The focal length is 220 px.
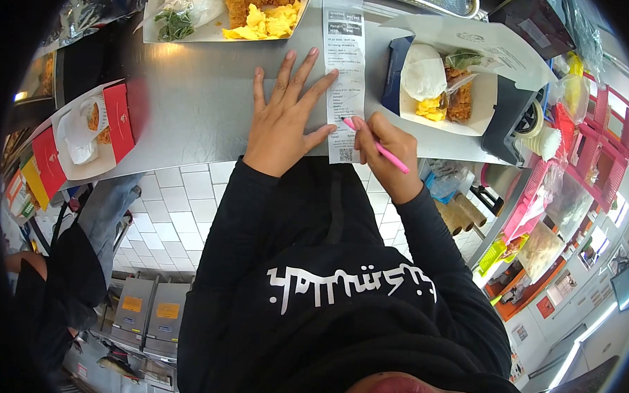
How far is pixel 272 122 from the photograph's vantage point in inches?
9.80

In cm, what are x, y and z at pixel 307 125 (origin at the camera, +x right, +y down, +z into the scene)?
(-1.0, -10.1, 29.8)

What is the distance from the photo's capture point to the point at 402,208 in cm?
29.8

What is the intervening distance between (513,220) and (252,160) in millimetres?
946

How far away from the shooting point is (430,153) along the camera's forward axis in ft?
1.151

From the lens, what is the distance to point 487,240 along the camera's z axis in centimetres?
72.8

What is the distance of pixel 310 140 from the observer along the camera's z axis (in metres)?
0.278

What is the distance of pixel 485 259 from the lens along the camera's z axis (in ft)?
2.297

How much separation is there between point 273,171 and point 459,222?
1405mm

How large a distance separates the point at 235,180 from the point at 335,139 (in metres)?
0.158

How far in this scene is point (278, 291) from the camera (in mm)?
217

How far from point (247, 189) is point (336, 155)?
149 millimetres

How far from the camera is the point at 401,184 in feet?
0.835

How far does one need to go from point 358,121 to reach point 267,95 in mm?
128

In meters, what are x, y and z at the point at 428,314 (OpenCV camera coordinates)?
(0.123, 0.130, 0.185)

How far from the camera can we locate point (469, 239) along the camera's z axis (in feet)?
7.266

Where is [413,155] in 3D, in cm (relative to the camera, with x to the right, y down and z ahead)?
(11.9, -5.0, 23.8)
